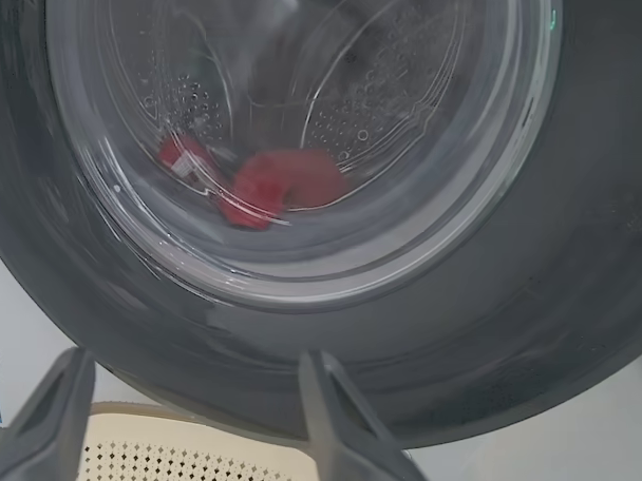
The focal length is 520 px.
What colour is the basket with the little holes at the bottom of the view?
It is cream.

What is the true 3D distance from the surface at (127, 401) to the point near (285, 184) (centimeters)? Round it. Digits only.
26

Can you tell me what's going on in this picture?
A gripper's two grey fingers are in front of a washing machine's round glass door, with something soft-looking inside the drum and a perforated basket below.

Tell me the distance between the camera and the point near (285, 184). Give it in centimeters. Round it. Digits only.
47

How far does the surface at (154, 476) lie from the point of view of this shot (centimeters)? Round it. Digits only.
49

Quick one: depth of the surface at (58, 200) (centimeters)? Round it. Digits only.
37

